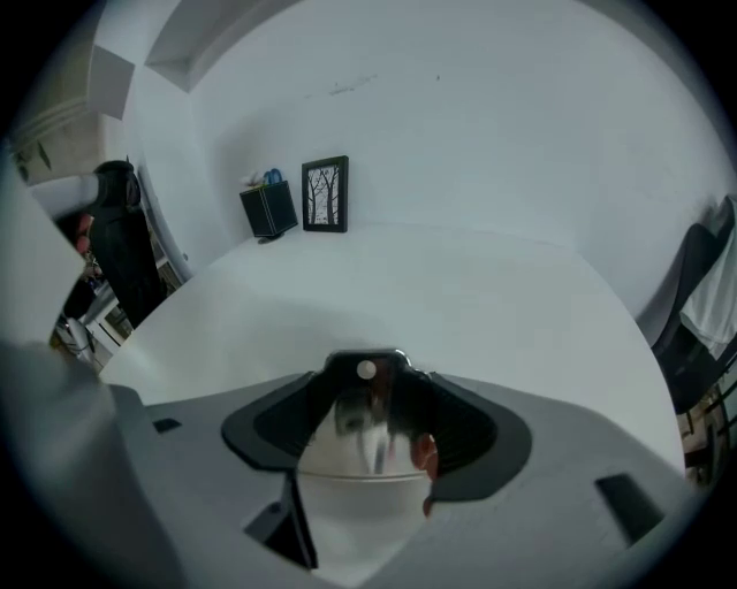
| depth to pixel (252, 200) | 33.3 cm. |
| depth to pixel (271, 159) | 34.0 cm. |
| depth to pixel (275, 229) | 37.5 cm. |
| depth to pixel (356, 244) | 31.1 cm. |
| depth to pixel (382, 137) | 26.1 cm. |
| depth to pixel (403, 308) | 18.6 cm. |
